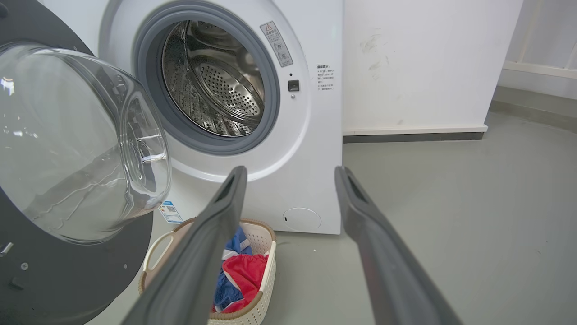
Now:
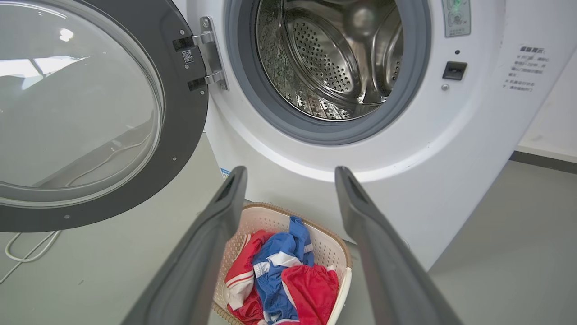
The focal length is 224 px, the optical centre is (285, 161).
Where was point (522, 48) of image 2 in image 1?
[318, 67]
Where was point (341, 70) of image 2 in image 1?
[247, 98]
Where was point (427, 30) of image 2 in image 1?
[270, 64]
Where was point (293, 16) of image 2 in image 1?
[198, 62]
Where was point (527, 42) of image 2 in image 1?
[319, 62]
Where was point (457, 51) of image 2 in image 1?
[290, 74]
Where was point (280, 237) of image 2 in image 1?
hidden
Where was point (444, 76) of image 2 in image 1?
[290, 90]
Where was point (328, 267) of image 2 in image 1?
[264, 253]
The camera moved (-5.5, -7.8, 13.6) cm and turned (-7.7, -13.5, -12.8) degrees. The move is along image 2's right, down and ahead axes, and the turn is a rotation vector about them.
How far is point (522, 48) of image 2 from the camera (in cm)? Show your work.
Match in image 1: (318, 67)
Lens distortion: too large to triangulate
Depth ~ 21.7 cm
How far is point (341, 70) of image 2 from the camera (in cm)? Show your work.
Match in image 1: (247, 98)
Lens distortion: small
Corrected for the turn = (247, 98) rotated by (7.7, 13.5, 12.8) degrees = (318, 63)
Parallax in x = 318 - 341 = -23 px
Pixels from centre = 318 - 285 = 33 px
Depth = (focal length * move right - pixels from centre * move ahead) / parallax = (224 * (-5.5) - 33 * 13.6) / (-23) = (-1232 - 448.8) / (-23) = -1680.8 / (-23) = 73.1 cm
